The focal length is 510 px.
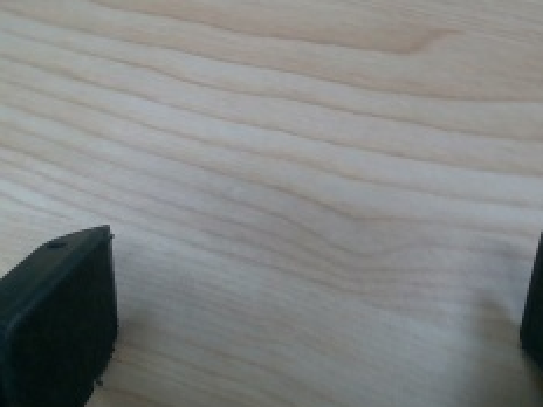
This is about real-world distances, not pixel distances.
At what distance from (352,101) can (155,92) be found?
5.1 centimetres

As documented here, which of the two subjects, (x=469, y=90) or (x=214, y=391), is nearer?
(x=214, y=391)

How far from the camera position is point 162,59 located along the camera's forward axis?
13.9cm

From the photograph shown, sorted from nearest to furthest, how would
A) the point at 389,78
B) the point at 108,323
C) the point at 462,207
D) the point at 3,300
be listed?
the point at 3,300 → the point at 108,323 → the point at 462,207 → the point at 389,78

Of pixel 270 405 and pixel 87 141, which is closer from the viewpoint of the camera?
pixel 270 405

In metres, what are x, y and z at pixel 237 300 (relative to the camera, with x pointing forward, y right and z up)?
(0.104, -0.007, -0.020)

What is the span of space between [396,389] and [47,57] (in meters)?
0.122

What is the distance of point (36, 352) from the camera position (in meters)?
0.064

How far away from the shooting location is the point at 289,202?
11.6 centimetres

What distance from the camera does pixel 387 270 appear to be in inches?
4.24

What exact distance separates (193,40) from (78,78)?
0.032m

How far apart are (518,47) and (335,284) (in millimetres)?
87

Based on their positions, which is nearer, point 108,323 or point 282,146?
point 108,323

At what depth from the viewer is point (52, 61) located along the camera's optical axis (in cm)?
13.9

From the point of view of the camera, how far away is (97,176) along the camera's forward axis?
0.120 m

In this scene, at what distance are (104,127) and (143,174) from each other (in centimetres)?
1.8

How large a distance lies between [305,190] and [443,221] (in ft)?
0.104

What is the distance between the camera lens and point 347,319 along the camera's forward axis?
102 millimetres

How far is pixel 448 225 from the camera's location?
0.113 metres

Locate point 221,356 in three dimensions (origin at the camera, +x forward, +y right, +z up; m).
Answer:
(0.098, -0.010, -0.030)

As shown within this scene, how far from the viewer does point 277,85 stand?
134 millimetres

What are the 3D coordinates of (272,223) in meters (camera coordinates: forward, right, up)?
(0.114, 0.000, -0.005)

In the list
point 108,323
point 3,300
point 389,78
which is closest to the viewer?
point 3,300
